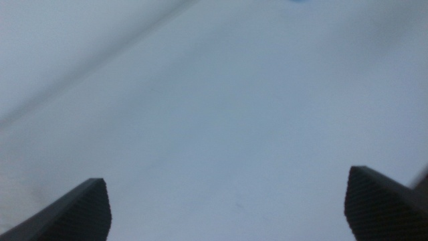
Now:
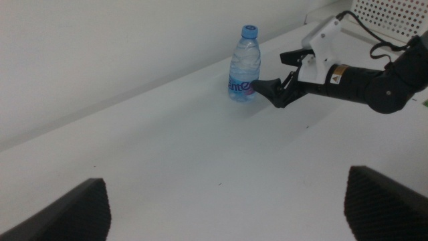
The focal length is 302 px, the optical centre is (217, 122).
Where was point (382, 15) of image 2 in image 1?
out of view
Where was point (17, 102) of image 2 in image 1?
[67, 35]
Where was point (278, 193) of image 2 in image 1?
[338, 99]
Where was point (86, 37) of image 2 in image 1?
out of view
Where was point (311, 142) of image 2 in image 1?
[375, 38]
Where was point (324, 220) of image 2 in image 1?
[387, 123]
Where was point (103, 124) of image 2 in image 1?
[152, 45]
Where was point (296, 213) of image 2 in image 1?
[357, 119]
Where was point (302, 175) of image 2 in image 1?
[364, 77]
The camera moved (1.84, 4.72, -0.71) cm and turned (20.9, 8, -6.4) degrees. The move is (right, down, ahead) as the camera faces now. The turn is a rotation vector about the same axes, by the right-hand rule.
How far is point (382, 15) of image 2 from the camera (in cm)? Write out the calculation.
Same point in image 1: out of view, so can't triangulate
Estimated depth ≈ 92.8 cm
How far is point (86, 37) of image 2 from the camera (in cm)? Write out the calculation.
Same point in image 1: out of view, so can't triangulate
Estimated depth ≈ 58.1 cm
